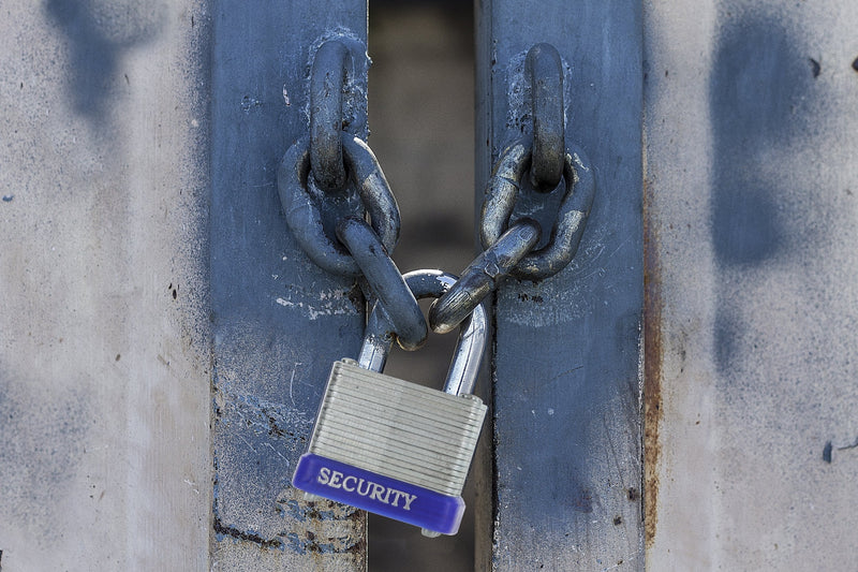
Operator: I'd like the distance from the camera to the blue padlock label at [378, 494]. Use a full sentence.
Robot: The depth of the blue padlock label at [378, 494] is 9.5 in.
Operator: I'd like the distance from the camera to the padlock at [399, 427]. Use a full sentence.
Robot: The depth of the padlock at [399, 427] is 9.7 in.
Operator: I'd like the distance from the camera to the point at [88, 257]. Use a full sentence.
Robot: The depth of the point at [88, 257] is 11.9 in.
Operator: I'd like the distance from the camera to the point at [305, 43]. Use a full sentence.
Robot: The depth of the point at [305, 43] is 10.9 in.
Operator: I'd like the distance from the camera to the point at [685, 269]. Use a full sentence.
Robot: The depth of the point at [685, 269] is 11.6 in.
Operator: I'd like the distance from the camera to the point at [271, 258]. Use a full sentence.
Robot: The depth of the point at [271, 258] is 10.8 in.
